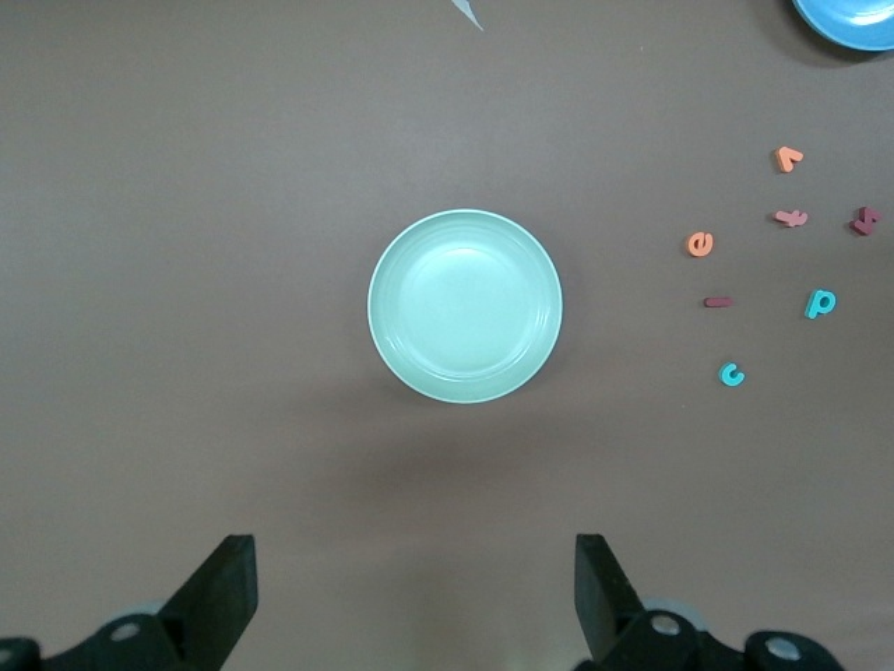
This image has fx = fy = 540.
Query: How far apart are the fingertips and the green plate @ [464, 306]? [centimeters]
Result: 41.7
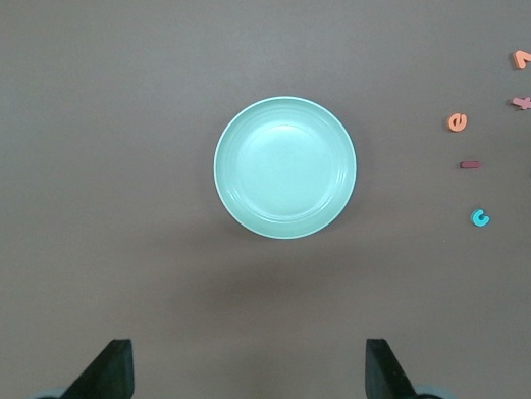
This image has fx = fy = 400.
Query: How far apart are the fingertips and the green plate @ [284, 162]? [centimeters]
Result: 41.7
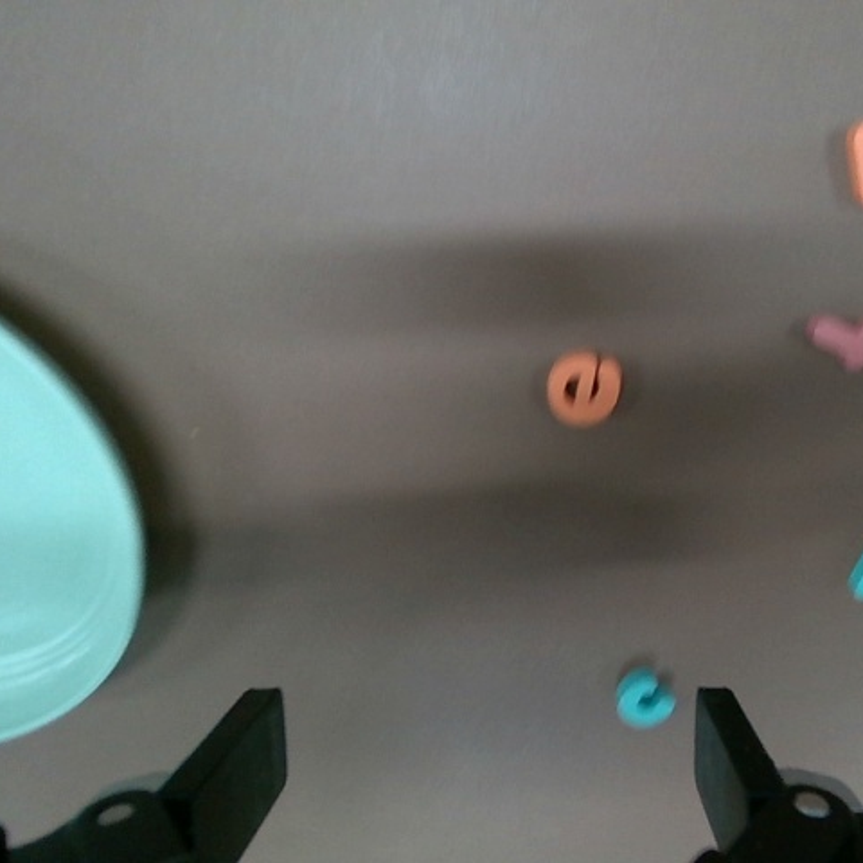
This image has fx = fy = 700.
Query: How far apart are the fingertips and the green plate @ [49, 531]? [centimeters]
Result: 19.7
